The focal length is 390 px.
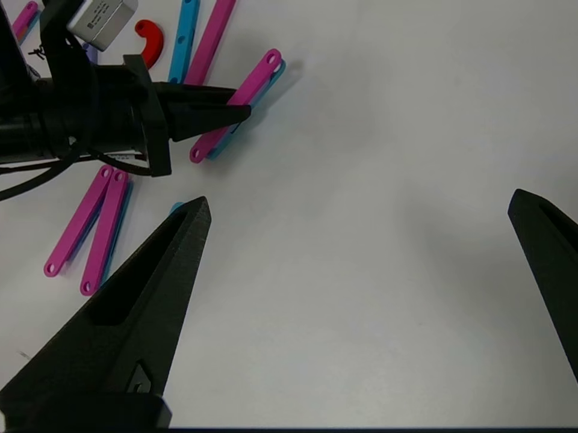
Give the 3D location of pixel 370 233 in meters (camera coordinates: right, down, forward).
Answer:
(0.065, 0.013, 0.306)

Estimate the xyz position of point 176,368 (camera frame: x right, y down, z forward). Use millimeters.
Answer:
(-96, 132, 347)

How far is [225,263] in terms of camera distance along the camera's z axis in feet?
1.161

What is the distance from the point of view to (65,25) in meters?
0.254

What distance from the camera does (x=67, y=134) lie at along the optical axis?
0.285 meters

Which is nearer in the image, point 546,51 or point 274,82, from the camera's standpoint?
point 546,51

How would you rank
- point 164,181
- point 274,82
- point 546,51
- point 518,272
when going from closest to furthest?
point 518,272
point 546,51
point 274,82
point 164,181

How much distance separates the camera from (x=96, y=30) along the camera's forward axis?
0.255 metres

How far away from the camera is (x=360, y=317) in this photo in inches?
11.54

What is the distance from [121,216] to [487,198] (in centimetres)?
34.6

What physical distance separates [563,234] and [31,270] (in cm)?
50.4

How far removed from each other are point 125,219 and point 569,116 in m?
0.405

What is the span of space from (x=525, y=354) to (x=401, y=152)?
0.565 feet

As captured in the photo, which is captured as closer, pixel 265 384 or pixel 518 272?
pixel 518 272

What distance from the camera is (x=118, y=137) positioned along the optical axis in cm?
29.7

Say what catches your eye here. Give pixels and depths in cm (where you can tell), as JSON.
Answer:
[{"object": "pink strip", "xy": [212, 32], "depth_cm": 41.9}, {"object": "blue strip", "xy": [230, 135]}, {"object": "red curve", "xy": [149, 38], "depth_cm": 45.8}]

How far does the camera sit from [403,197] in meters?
0.302

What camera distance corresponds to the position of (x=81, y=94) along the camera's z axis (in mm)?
283
